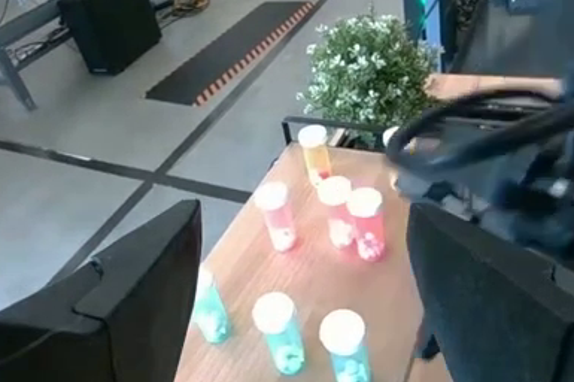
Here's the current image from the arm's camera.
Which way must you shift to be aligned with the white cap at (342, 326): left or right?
right
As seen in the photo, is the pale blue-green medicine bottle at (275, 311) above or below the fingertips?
below
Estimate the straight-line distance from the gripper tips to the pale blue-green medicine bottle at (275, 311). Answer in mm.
approx. 224 mm
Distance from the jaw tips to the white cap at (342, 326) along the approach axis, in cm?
approx. 14.1 cm
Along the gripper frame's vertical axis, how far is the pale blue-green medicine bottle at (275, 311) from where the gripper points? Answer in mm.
down by 156 mm
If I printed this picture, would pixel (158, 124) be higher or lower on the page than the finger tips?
higher
